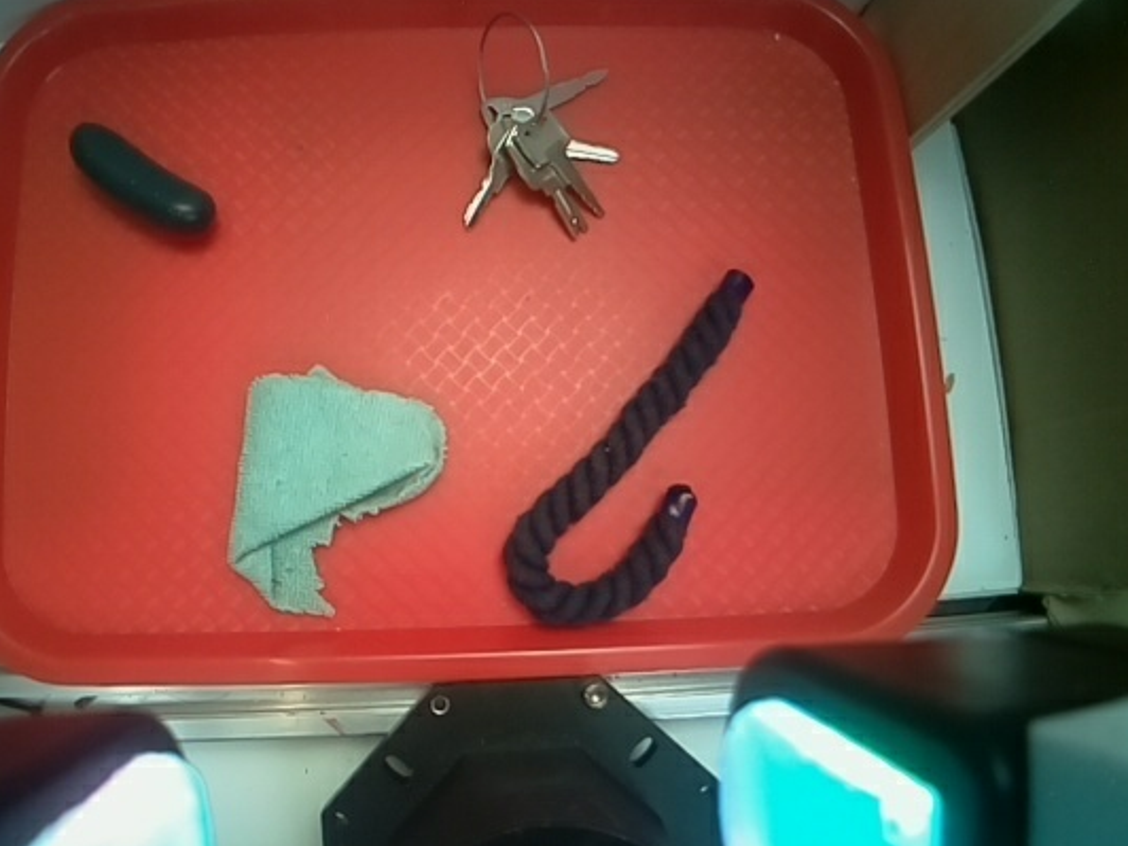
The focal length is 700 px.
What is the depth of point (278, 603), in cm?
27.7
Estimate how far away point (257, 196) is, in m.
0.292
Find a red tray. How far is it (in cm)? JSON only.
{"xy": [891, 272], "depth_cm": 29.2}
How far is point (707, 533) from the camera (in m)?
0.286
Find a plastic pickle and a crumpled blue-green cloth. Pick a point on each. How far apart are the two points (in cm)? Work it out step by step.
Plastic pickle: at (138, 179), depth ≈ 27.3 cm
Crumpled blue-green cloth: at (327, 484), depth ≈ 27.2 cm
Gap in the image plane ≈ 14.5 cm
Depth gap = 27.3 - 27.2 = 0.1 cm
Straight-line distance = sqrt(gap in the image plane^2 + depth gap^2) = sqrt(14.5^2 + 0.1^2) = 14.5 cm
